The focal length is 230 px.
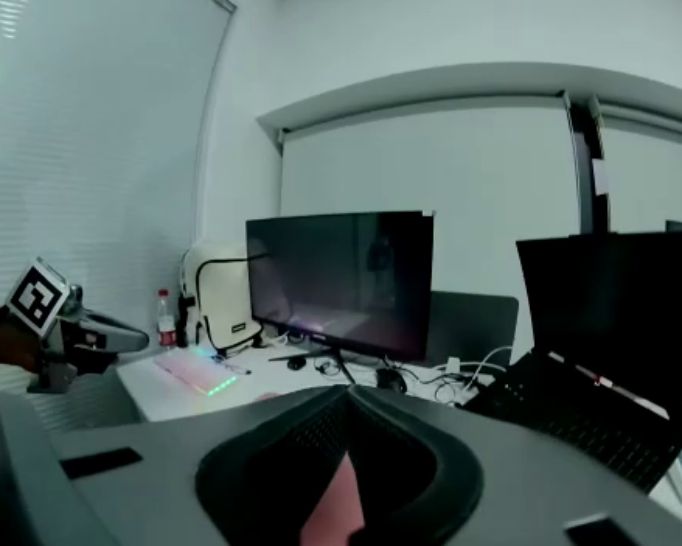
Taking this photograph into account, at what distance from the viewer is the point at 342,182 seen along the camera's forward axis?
98.6cm

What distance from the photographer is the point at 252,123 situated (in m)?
1.001

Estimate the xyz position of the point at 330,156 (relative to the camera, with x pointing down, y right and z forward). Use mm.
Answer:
(-534, -52, 1006)

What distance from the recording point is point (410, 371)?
0.667 metres

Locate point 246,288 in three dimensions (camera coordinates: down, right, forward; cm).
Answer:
(5.6, -34.1, 81.2)

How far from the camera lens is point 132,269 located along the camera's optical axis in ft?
2.077

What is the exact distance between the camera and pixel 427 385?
588 millimetres

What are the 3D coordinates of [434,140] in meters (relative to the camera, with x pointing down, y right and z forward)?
(-0.509, 0.357, 0.793)

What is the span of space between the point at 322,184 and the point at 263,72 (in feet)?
2.425

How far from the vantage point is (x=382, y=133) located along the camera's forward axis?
0.885 meters

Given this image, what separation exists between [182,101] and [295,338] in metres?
1.043

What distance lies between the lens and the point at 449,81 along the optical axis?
67.8 cm

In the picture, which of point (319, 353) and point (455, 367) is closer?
point (455, 367)

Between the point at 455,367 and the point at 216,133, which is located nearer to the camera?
the point at 455,367

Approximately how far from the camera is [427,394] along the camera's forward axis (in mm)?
545

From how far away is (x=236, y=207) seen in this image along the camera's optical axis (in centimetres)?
99.0

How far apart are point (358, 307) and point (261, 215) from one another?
0.778 m

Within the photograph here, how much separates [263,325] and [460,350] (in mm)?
682

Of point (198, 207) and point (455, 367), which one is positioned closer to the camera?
point (455, 367)

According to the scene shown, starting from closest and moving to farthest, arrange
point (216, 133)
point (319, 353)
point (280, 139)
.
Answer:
point (319, 353) → point (216, 133) → point (280, 139)

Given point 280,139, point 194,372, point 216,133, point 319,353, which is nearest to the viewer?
point 194,372

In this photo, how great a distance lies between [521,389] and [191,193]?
1.160 metres

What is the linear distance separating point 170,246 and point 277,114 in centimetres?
77.4
